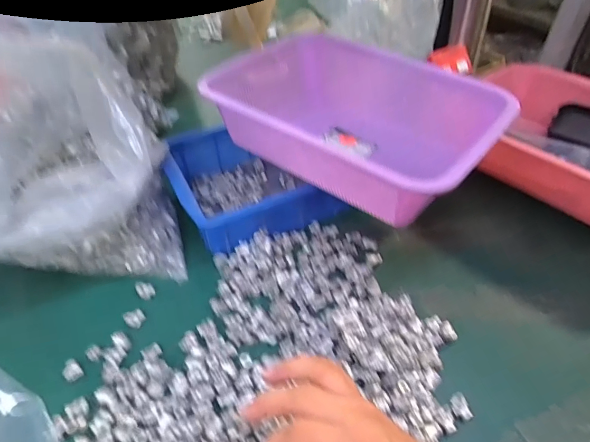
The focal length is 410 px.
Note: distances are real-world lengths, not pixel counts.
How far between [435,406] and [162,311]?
0.278 m

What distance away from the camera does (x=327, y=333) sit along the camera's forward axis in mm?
392

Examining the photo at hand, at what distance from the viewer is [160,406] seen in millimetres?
351

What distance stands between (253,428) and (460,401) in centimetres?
17.3

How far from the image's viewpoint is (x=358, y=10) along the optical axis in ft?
2.138

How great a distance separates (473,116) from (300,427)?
14.45 inches

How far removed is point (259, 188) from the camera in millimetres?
551

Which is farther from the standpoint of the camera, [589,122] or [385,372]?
[589,122]

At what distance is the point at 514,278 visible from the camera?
440 millimetres

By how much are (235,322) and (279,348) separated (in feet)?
0.171

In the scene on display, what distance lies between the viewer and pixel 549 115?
0.605 m

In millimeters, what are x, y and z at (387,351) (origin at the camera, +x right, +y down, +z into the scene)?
(82, 115, 364)

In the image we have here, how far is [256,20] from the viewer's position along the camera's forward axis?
0.706 m

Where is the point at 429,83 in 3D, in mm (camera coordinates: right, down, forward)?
(156, -160, 481)

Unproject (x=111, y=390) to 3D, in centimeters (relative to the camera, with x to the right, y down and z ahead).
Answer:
(-16.1, 14.8, 36.2)

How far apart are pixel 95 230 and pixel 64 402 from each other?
0.534 ft

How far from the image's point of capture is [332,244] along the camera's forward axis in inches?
18.58

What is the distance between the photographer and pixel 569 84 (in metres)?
0.579

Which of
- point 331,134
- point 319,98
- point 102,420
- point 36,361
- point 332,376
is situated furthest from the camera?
point 319,98

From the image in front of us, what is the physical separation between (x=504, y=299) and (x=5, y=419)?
1.555 ft

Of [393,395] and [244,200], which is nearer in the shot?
[393,395]

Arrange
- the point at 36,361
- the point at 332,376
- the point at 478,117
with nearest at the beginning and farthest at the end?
the point at 332,376
the point at 36,361
the point at 478,117

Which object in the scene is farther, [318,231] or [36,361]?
[318,231]
